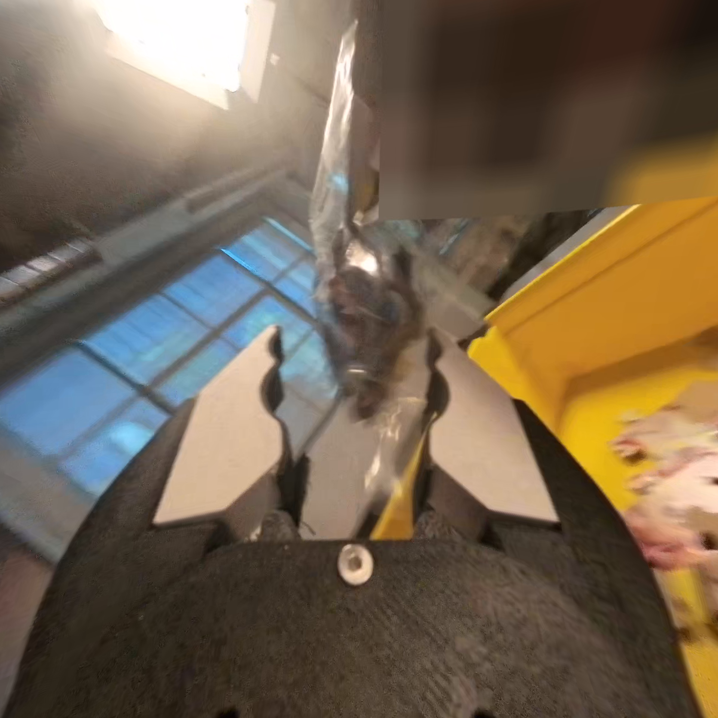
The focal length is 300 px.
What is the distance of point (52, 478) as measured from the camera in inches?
78.91

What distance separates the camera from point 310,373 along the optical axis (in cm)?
297.4

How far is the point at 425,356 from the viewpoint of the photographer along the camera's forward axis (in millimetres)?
135

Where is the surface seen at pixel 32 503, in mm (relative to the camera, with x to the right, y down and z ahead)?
(-2071, 917, 1912)

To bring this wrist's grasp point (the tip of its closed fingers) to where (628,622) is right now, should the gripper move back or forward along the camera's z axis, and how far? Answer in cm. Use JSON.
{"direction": "back", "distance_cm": 10.5}

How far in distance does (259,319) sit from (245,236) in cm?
110.1

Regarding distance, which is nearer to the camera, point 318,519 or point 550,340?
point 550,340

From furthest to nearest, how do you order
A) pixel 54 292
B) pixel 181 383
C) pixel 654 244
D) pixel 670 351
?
pixel 181 383 → pixel 54 292 → pixel 670 351 → pixel 654 244

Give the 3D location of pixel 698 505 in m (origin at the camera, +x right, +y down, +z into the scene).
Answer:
(0.167, 0.072, 0.148)

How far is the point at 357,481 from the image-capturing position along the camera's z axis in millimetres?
2567

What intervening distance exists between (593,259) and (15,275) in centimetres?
271.4

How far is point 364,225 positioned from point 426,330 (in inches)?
2.53

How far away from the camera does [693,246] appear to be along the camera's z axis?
184 millimetres

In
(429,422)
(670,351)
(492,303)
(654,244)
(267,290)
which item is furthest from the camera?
(492,303)

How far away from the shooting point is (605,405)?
243mm

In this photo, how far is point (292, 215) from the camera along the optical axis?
363.4 cm

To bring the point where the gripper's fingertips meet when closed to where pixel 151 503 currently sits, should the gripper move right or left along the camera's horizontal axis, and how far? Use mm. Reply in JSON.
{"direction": "left", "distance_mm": 43}

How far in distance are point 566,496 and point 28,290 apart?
2.713 meters

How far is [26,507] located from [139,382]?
980 mm

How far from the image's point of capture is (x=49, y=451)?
210.5cm

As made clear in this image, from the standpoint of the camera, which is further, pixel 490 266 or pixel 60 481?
pixel 490 266

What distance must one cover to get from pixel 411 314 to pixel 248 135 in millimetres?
3565

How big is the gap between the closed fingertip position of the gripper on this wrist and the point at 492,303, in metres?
3.696

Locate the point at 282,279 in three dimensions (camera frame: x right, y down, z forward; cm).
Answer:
(-84.6, -88.0, 335.0)

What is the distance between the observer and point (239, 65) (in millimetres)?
720

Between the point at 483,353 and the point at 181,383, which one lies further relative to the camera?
the point at 181,383

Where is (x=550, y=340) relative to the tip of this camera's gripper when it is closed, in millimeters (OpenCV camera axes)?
(182, -3, 135)
